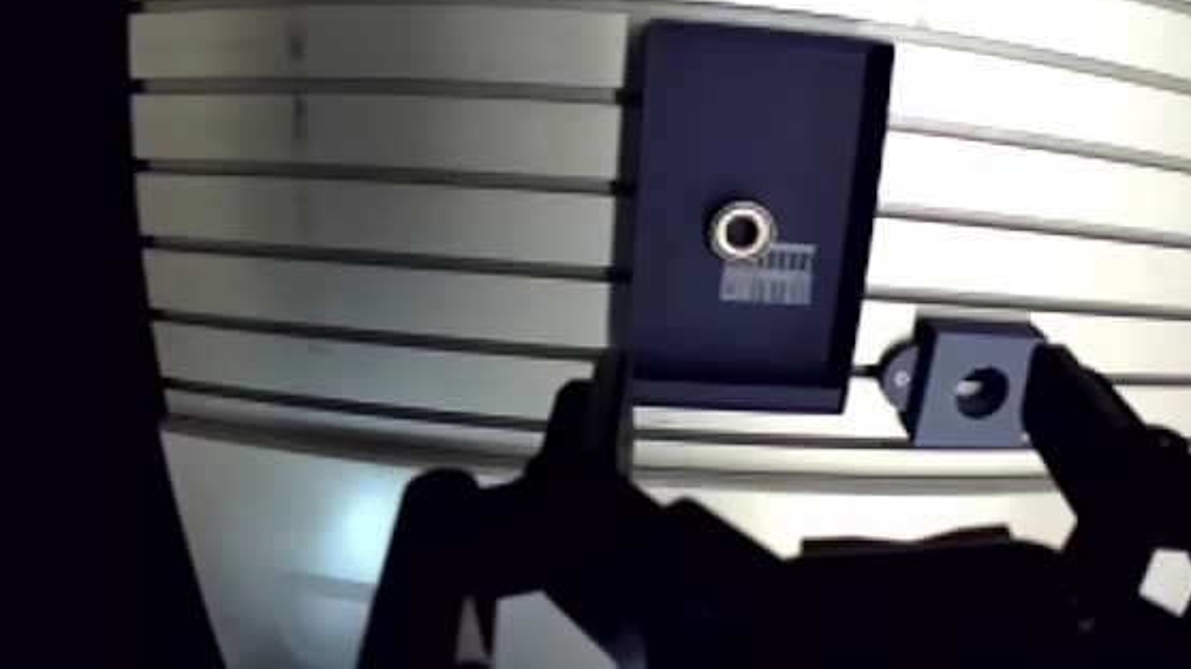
Query: I'm about to grab the shallow dark tray at pixel (749,99). How wide is it?
Result: 0.140 metres
Query: From this vantage point, how far off is the white printed label at pixel (770,276)?
Result: 0.456 metres
Query: The shallow dark tray at pixel (749,99) — depth?
Result: 0.425 metres
Query: Work out how far the shallow dark tray at pixel (749,99) is from the dark housing block at pixel (939,419).
Result: 0.219 metres
